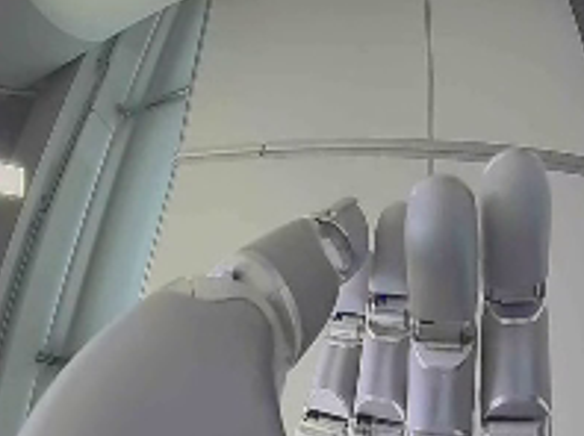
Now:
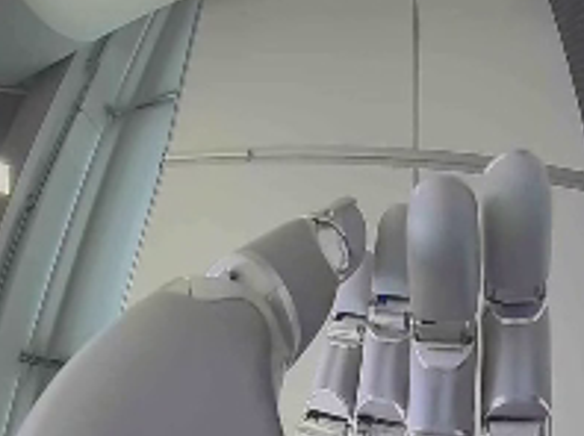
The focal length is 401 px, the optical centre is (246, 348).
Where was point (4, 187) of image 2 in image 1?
[18, 189]
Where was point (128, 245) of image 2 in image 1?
[143, 244]
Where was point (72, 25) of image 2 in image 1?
[81, 25]
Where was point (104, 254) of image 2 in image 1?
[119, 253]
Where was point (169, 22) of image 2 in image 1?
[178, 19]
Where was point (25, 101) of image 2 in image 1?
[36, 103]
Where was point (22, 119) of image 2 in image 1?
[33, 121]
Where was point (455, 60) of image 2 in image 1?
[468, 48]
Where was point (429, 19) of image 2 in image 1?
[440, 7]
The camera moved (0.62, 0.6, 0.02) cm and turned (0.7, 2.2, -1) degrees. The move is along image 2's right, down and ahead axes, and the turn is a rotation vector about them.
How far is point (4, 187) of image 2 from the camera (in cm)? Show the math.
Same point in image 1: (18, 189)
Lens distortion: too large to triangulate
Depth ≈ 131.9 cm
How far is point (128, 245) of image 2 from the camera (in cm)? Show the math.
Same point in image 1: (143, 244)
Lens distortion: too large to triangulate
Depth ≈ 171.9 cm
